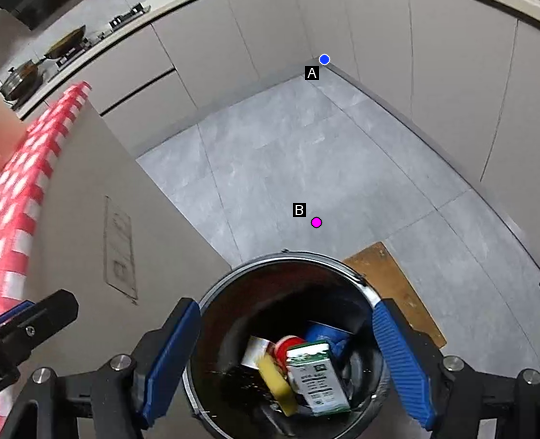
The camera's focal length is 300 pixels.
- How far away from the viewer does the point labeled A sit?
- 166.9 centimetres
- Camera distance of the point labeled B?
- 116.2 centimetres
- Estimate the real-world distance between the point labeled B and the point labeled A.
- 116.0 centimetres
